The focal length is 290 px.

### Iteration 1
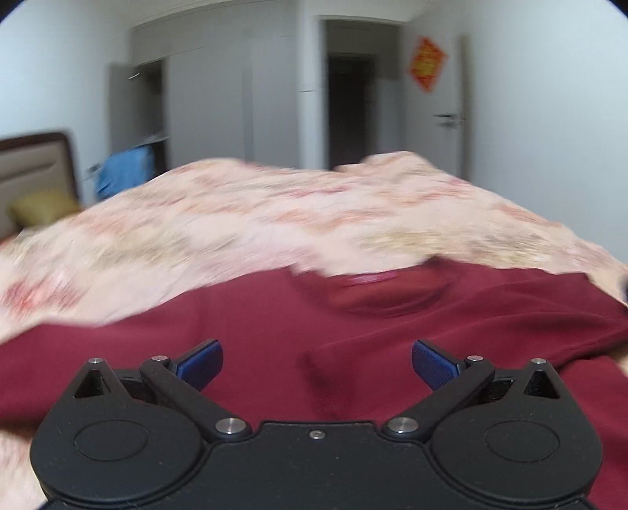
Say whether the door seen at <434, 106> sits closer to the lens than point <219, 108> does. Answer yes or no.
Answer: yes
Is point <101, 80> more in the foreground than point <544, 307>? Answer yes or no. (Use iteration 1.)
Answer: no

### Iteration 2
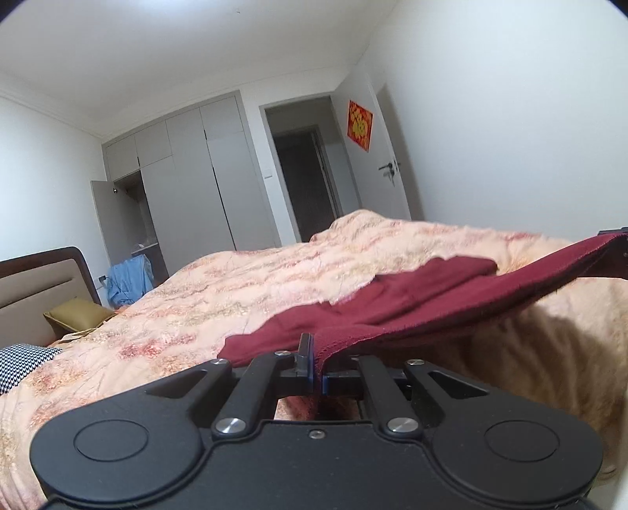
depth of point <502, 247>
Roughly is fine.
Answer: 0.6 meters
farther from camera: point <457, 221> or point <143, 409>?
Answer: point <457, 221>

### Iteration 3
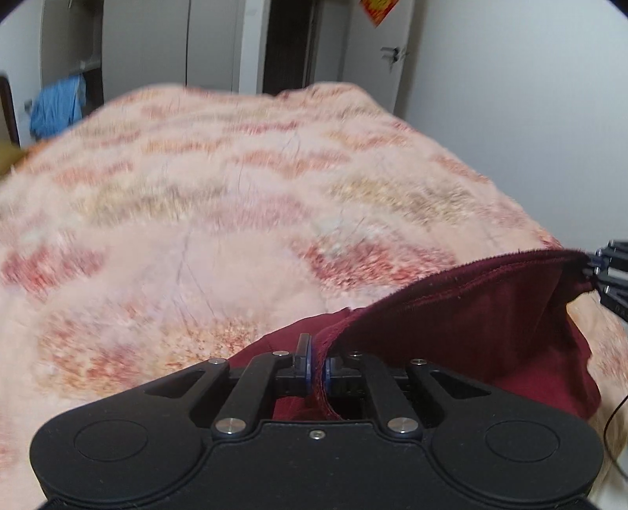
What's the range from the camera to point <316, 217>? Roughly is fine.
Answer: 0.5 meters
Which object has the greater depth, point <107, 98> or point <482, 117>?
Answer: point <107, 98>
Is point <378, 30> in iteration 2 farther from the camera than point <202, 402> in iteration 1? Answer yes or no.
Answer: yes
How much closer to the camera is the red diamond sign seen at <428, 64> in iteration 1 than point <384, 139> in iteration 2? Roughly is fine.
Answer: 0.5 meters

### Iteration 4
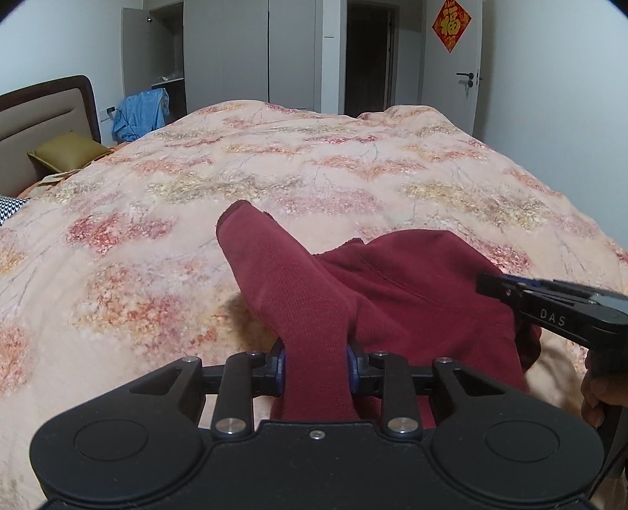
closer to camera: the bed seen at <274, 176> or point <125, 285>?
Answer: point <125, 285>
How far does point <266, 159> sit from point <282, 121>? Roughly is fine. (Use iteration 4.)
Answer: 0.6 meters
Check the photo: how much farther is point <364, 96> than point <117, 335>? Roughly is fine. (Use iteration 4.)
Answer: 3.5 meters
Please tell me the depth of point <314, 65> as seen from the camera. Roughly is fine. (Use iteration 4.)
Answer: 2.2 meters
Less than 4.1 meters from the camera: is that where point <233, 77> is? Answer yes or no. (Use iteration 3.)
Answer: yes
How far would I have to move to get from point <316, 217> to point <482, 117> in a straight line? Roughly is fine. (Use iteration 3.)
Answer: 1.8 meters
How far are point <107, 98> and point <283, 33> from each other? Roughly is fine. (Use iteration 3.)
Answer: 2.6 meters
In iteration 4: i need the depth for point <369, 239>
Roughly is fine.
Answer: 0.4 meters
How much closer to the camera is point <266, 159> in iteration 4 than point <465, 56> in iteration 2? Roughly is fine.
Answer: 0.7 meters
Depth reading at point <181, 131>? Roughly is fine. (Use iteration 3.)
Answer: 0.8 meters
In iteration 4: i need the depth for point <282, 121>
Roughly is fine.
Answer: 1.2 meters
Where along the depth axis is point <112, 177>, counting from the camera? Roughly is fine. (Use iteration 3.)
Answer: 0.5 meters
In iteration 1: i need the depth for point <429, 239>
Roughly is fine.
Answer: 0.4 meters
